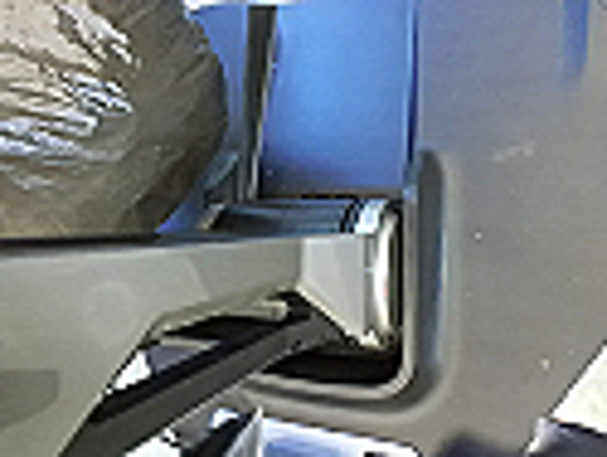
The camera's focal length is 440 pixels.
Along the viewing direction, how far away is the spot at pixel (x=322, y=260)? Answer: Around 283 millimetres
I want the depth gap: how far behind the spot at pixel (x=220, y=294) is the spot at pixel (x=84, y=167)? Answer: Around 81 millimetres
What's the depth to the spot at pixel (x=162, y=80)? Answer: Around 313 millimetres
